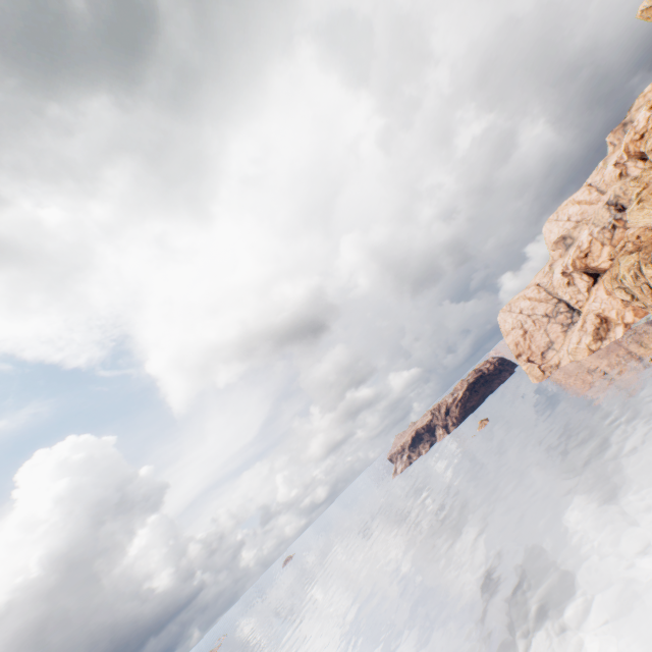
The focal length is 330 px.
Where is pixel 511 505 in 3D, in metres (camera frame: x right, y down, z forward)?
(37.18, 35.95, 65.19)

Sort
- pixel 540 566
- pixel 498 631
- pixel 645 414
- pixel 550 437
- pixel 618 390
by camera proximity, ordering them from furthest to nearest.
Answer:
1. pixel 550 437
2. pixel 618 390
3. pixel 645 414
4. pixel 540 566
5. pixel 498 631

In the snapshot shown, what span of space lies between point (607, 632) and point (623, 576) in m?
6.34

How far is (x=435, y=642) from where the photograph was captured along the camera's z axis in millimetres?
50344

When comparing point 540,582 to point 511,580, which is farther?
point 511,580

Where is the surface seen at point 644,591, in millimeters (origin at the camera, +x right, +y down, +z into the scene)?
(31372, 26152, 32125)

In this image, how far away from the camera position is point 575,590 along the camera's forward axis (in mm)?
38375

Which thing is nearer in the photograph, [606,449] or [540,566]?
[540,566]

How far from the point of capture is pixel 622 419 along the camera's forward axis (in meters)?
59.0

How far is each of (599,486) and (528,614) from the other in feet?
71.7

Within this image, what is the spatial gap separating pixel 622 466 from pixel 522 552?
2021 cm

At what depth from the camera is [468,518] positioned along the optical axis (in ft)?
250

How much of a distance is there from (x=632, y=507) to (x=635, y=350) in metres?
53.4

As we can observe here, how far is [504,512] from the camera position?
65.1m

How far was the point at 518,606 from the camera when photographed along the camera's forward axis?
4316 cm

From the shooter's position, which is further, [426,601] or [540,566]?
[426,601]

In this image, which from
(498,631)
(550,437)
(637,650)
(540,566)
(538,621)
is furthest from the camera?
(550,437)

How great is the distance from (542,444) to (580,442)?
44.4ft

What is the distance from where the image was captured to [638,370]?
6906 cm

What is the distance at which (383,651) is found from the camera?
59.5 m

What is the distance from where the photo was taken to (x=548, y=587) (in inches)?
1646

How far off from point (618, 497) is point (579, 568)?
11737mm

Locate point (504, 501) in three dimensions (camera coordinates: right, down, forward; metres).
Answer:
(37.74, 37.09, 68.81)
